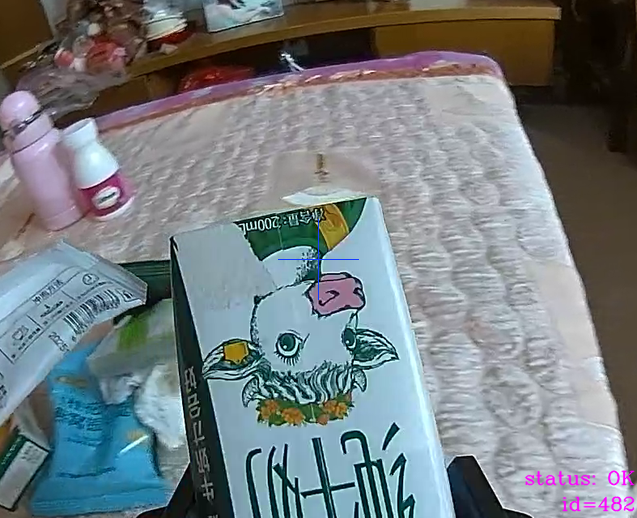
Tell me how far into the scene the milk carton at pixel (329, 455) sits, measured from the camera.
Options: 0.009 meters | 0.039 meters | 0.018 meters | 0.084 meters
0.084 meters
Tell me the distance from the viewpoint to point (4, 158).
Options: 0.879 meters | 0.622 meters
0.879 meters
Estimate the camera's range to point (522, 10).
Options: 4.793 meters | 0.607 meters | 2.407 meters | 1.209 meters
1.209 meters
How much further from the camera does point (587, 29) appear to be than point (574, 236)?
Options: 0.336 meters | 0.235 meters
0.336 meters
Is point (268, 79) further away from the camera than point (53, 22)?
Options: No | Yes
No
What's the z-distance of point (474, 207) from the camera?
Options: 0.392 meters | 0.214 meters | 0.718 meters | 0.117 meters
0.392 meters
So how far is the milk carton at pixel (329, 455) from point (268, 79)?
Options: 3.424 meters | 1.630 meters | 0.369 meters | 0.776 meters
0.776 meters
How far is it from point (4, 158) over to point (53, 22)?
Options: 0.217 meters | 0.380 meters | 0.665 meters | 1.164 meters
1.164 meters
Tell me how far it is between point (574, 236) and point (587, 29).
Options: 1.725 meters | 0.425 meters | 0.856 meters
0.856 meters
